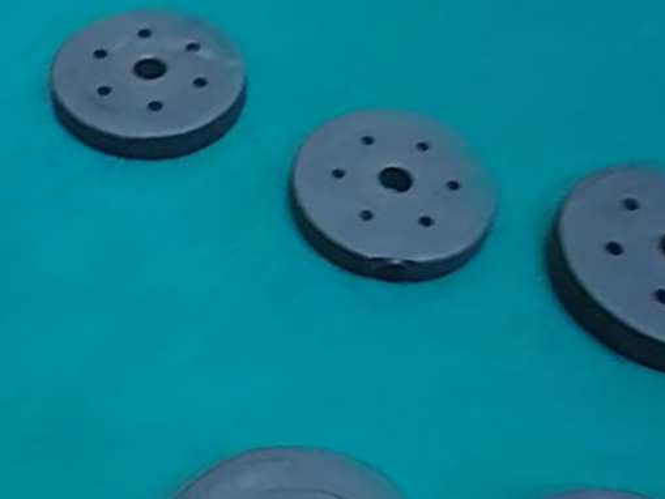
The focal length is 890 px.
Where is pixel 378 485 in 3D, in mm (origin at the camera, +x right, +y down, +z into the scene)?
(30, 154, 579)

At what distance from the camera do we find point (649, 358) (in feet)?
2.306

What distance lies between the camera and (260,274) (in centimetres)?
70.9

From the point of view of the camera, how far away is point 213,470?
1.892 ft

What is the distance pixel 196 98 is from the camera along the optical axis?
786 mm

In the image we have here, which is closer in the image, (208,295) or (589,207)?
(208,295)

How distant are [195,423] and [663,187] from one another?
0.455m

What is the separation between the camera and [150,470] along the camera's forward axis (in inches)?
23.71

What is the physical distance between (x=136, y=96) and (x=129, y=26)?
0.095 metres

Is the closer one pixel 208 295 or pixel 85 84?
pixel 208 295

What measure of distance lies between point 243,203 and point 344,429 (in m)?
0.211

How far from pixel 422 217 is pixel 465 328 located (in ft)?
0.333

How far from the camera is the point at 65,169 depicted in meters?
0.759

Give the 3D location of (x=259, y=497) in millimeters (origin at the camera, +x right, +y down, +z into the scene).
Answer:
(-47, 158, 563)

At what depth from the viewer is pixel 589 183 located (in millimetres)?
784

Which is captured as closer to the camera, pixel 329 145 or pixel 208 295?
pixel 208 295

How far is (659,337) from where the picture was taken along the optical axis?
69.5cm

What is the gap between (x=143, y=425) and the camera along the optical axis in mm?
625

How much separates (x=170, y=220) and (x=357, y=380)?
0.677 feet

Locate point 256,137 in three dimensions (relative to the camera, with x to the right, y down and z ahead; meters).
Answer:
(-0.067, -0.099, 0.782)

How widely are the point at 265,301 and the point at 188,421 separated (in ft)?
0.378
